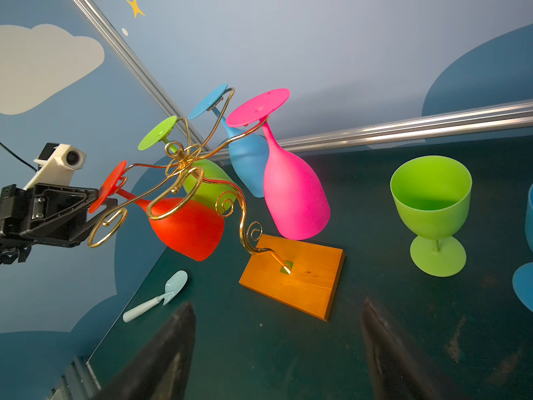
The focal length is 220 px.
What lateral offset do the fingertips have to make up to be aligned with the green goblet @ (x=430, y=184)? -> right by 8.7 inches
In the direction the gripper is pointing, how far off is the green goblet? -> about 8.5 inches
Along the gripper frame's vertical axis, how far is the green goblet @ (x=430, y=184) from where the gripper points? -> down by 2.1 inches
